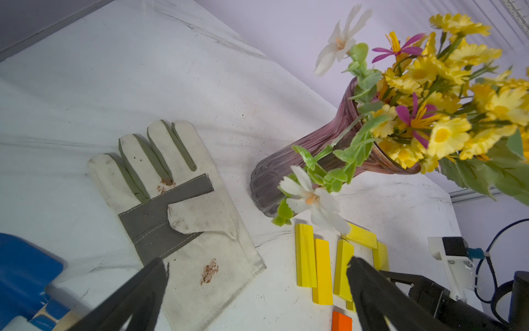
Is the gap between the fingertips and the orange block at column 346, row 321 smaller than 20cm? Return a boolean.
false
How far are the tips of the gripper jaws from the glove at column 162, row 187? In centimetres, please.
about 21.5cm
what correction lines the end effector up with the yellow block at column 322, row 292? horizontal and vertical
In centimetres, please.
right 10.2cm, down 22.7cm
remaining TCP advance to the yellow block at column 322, row 292? In centimetres, please.
about 12.0cm
